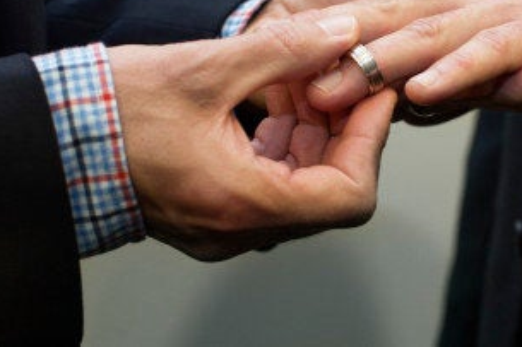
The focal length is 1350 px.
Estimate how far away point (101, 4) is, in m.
0.822
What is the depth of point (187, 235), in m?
0.630
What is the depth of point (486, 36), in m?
0.681
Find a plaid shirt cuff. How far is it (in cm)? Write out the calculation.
Location: (91, 147)
Edges: (71, 48), (112, 248)
Span in the image = √((112 - 71)² + (248 - 48)²) = 204 px
Physical span ≈ 9.0 cm
Distance from the camera = focal length · physical span / span in the image = 1350 · 9.0 / 204 = 59.6 cm
